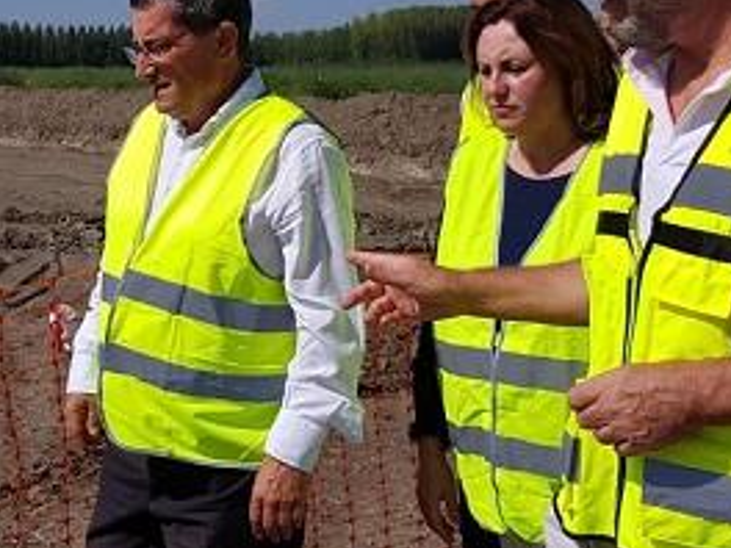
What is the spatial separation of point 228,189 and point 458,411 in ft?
2.41

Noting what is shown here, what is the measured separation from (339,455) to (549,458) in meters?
3.59

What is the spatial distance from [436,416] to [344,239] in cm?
65

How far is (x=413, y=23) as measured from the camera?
52.0 meters

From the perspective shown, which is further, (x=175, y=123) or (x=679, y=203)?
(x=175, y=123)

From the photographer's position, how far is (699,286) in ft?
5.98

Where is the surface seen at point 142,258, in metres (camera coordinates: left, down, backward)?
(0.52, -0.04, -3.03)

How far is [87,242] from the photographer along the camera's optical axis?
43.2 feet

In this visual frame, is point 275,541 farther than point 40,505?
No

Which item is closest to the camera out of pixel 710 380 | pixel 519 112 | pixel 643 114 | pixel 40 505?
pixel 710 380

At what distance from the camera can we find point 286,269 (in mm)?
2952

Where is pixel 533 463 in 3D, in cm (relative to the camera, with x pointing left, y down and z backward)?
(-35, 40, -288)

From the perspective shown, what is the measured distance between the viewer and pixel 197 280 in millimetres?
2949

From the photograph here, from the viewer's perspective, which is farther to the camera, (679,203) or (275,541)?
(275,541)

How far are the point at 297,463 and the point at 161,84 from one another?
923mm

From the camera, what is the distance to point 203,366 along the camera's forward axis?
2.98 meters

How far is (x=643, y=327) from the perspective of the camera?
1901mm

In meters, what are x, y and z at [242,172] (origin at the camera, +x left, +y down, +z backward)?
(0.28, -0.23, -2.93)

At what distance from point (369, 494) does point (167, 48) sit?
11.3 feet

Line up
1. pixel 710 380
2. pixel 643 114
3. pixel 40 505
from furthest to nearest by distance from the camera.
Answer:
pixel 40 505 → pixel 643 114 → pixel 710 380

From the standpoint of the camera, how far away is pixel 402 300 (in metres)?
2.48

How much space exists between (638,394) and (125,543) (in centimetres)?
172

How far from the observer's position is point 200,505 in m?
3.02
